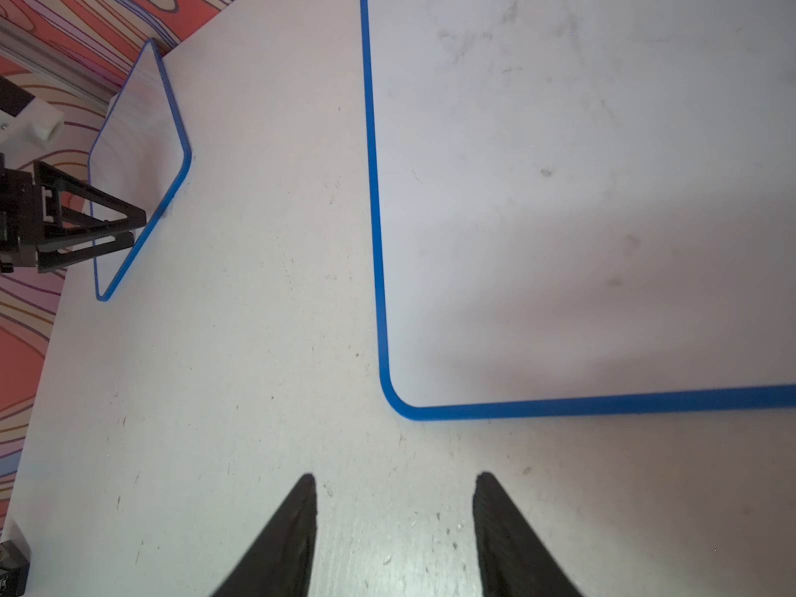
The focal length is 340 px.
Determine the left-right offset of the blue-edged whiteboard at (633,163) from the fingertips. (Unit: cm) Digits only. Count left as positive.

-9.0

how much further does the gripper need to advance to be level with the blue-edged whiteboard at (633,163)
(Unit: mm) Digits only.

78

